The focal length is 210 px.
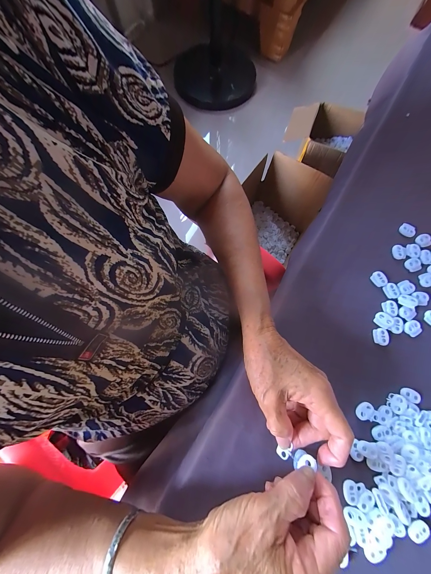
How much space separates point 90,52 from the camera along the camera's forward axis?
13.3 cm

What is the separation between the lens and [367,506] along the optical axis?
235 millimetres

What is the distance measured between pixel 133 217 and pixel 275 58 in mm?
1662

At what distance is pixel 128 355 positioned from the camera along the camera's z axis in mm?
205

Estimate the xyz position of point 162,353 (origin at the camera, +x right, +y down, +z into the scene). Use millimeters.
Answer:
(-60, 75, 241)

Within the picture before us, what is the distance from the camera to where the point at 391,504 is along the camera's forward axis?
0.756 feet

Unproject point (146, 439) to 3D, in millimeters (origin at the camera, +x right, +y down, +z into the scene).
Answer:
(-107, 234, 327)

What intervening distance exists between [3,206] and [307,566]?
0.301m

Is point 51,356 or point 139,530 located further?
point 139,530

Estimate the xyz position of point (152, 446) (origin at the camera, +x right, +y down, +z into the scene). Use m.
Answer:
(-0.096, 0.243, 0.323)

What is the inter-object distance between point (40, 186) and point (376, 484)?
41.7cm

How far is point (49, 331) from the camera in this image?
0.488ft

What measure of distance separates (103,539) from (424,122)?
2.465 feet

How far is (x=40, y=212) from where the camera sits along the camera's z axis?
0.414 ft

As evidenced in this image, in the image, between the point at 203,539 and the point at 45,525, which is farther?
the point at 45,525

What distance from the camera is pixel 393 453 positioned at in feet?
0.791

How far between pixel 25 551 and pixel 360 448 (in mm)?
345

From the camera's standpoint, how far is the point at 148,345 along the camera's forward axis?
222mm

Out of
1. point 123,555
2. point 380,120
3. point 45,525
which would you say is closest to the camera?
point 123,555

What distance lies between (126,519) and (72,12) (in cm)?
37.9

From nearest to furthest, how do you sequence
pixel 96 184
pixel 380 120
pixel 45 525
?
1. pixel 96 184
2. pixel 45 525
3. pixel 380 120

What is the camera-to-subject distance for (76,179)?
5.46 inches

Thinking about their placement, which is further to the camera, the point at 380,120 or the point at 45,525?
the point at 380,120
